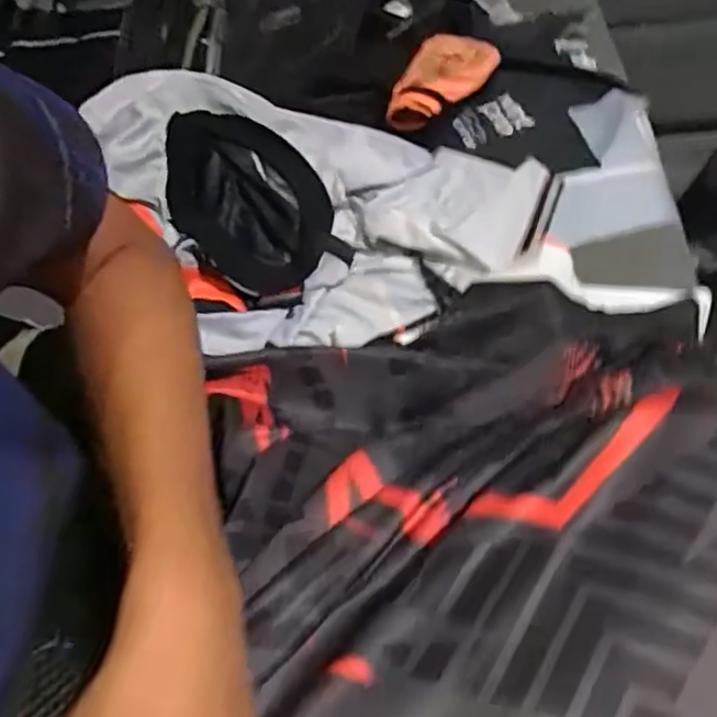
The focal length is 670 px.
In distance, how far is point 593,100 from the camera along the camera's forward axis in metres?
0.703

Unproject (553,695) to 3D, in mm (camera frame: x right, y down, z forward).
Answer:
(91, 154, 296)

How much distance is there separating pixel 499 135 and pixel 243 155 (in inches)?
10.54

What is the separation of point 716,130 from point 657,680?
121.4cm

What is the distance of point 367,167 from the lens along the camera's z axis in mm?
655

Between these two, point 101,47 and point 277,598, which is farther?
point 101,47

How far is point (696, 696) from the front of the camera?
28.6cm

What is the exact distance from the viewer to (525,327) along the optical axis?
0.504 meters

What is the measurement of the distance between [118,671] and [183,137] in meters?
0.522

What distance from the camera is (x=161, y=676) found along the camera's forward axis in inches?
9.72

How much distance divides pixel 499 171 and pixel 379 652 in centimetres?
48.3

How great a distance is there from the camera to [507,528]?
33.0 centimetres

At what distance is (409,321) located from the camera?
0.584 m

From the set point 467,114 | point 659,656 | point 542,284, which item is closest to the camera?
point 659,656

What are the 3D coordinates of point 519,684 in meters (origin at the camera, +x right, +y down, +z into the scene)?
(0.077, 0.151, 0.303)

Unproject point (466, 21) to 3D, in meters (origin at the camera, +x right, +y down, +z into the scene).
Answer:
(0.136, -0.410, 0.790)

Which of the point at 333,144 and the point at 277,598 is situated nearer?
the point at 277,598

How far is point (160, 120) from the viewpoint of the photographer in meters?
0.656

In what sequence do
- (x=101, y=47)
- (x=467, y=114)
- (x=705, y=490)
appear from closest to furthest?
(x=705, y=490)
(x=467, y=114)
(x=101, y=47)

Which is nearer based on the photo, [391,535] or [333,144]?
[391,535]

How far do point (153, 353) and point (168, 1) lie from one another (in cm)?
68.0

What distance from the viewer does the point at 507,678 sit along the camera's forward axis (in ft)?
1.000

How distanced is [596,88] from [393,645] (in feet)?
2.101
